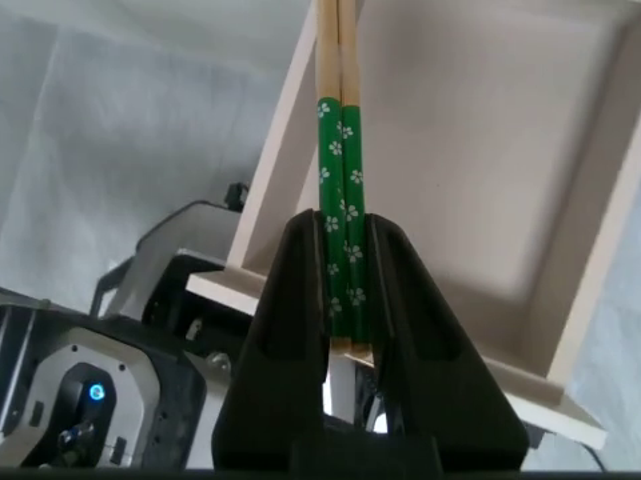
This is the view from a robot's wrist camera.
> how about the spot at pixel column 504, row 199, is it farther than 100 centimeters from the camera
no
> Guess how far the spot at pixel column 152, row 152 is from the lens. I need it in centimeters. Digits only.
105.1
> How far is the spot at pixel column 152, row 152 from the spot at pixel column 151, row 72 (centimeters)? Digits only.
19.7
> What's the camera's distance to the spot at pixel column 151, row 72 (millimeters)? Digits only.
1053
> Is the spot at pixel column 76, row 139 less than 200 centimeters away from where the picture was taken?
yes
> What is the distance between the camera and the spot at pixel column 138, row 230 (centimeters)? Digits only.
106.9
